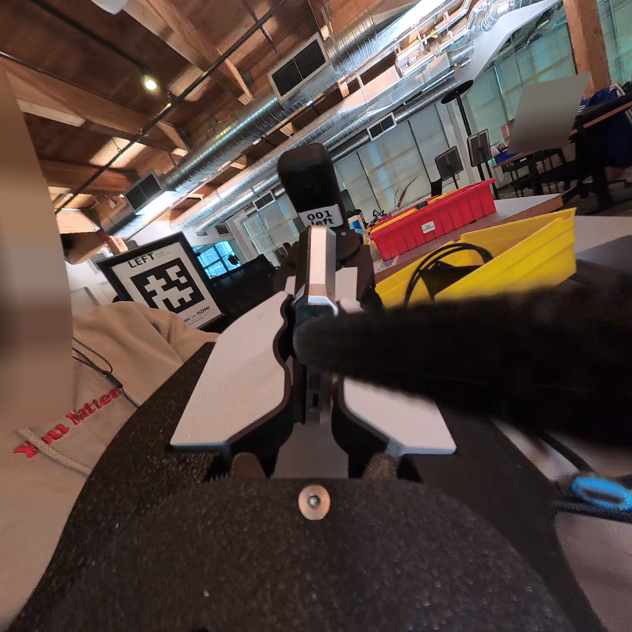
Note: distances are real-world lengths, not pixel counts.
point-to-point distance point (225, 46)–point (607, 3): 5.44 meters.
Euclidean distance point (241, 131) to point (609, 591): 4.28 meters.
far object point (401, 28) vs point (377, 80): Point (377, 80).
distance from camera to point (225, 46): 3.10 meters.
